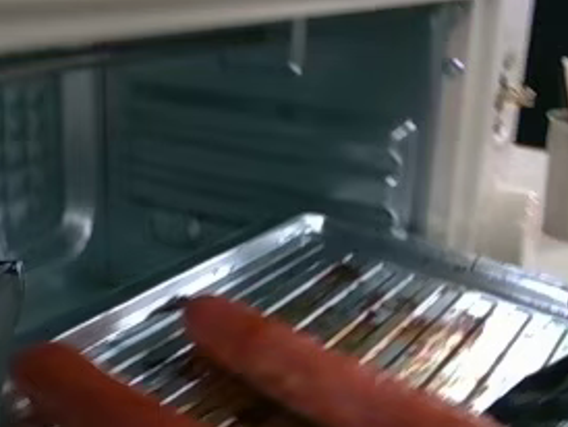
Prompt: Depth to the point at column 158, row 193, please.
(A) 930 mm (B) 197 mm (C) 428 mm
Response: (C) 428 mm

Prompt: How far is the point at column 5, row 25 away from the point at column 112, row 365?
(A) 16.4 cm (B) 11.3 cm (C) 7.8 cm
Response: (A) 16.4 cm

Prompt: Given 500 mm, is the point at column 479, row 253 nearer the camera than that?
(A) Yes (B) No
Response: (A) Yes

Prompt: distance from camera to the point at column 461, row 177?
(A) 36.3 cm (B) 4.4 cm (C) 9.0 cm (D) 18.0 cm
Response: (A) 36.3 cm

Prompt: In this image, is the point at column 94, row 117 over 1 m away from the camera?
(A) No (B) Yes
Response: (A) No

